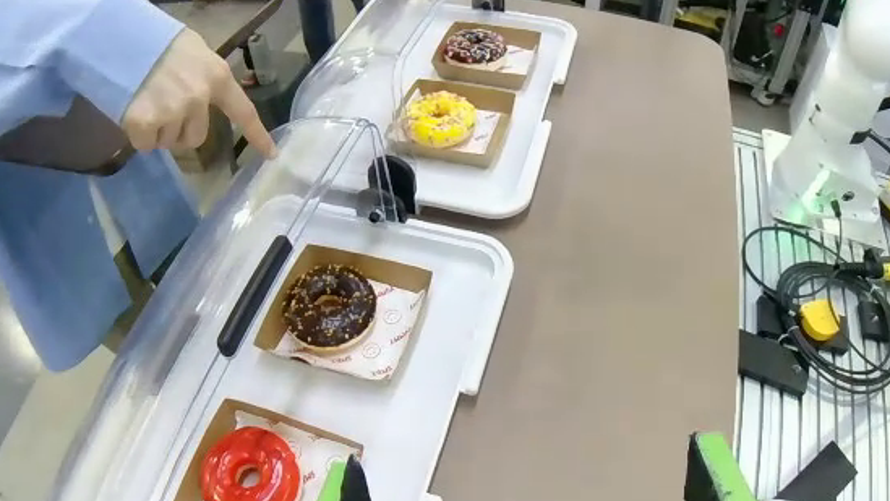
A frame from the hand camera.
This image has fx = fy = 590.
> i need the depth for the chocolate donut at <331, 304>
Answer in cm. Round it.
57 centimetres
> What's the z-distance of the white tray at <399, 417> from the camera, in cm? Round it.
52 centimetres
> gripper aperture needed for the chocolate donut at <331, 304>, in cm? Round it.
9 centimetres
